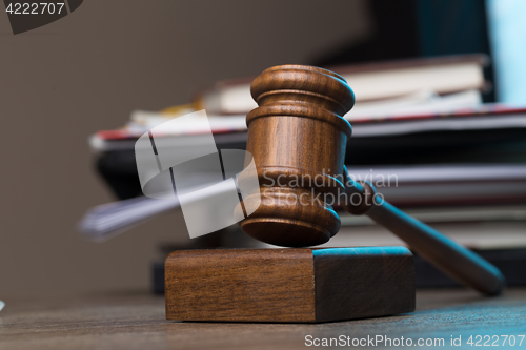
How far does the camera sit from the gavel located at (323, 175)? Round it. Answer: 37 centimetres
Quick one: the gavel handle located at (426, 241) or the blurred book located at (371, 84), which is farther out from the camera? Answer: the blurred book
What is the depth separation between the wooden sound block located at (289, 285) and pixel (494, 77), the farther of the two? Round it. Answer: 55 centimetres
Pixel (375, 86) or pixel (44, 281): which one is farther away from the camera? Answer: pixel (44, 281)
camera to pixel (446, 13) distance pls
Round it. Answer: 90 centimetres
